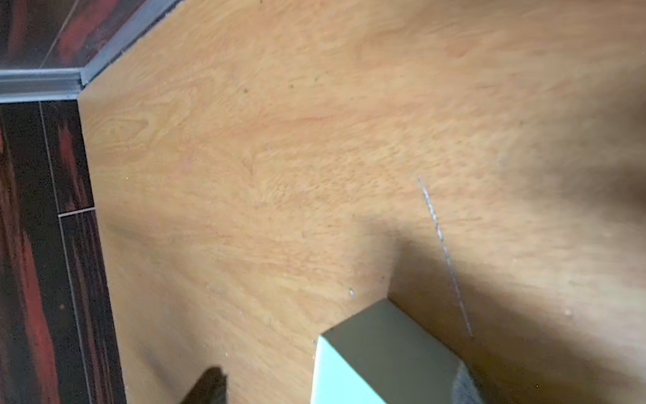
> What's the depth of the point at [168, 31] in this frame in m? Answer in a sentence.
It's roughly 0.316 m from the lens.
> Can you tell how far the point at [187, 332] is from the camera in m? Tell me briefly.
Around 0.391 m.
> Estimate how far from the lens the point at [401, 57] is. Use m. Tell me briefly.
Roughly 0.148 m.
